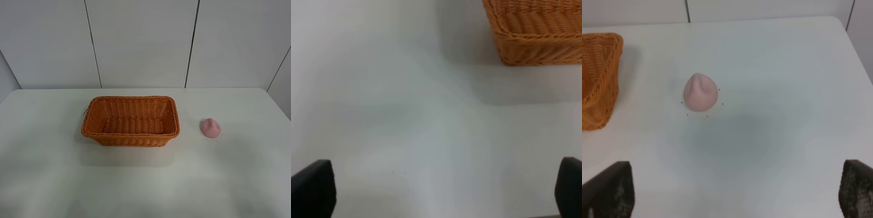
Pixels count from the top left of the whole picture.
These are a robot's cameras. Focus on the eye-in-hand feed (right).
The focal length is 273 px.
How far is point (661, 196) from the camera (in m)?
0.389
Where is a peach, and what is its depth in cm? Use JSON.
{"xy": [700, 92], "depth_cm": 47.3}
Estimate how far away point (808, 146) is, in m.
0.428
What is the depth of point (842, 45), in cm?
59.4
